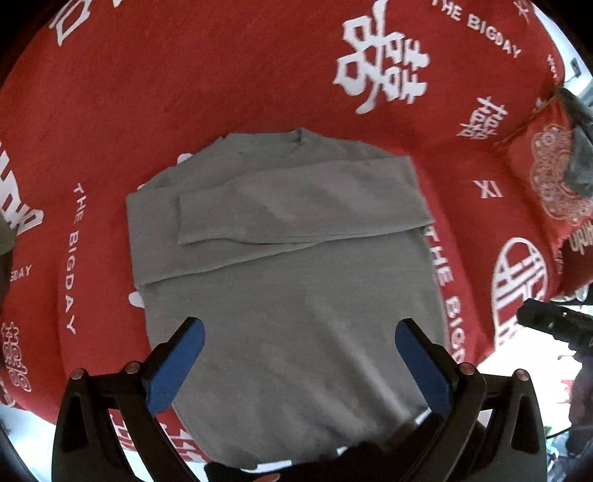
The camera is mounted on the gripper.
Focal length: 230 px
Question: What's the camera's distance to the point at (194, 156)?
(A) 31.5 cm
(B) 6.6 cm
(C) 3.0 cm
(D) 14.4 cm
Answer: (A)

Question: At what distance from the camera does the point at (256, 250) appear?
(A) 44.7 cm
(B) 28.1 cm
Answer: (B)

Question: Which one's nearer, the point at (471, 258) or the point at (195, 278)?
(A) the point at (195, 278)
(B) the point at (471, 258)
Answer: (A)

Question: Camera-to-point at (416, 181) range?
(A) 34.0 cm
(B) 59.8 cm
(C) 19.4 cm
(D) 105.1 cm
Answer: (A)

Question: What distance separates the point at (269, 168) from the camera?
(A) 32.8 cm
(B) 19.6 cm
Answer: (A)

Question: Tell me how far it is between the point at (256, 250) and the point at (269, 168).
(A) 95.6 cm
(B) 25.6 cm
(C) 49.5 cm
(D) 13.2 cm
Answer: (D)

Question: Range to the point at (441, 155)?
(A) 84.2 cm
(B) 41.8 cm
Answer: (B)

